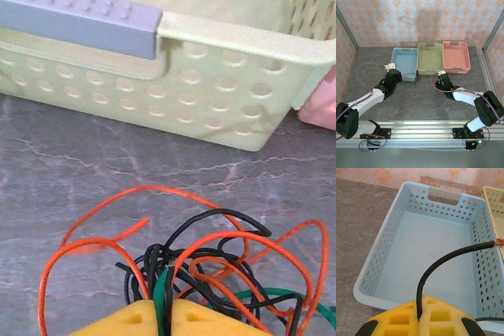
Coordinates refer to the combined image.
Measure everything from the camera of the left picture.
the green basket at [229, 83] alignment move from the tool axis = 2.6cm right / 5.3cm up
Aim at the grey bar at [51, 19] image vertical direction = up
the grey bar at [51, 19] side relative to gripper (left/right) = left
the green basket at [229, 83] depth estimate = 13.3cm
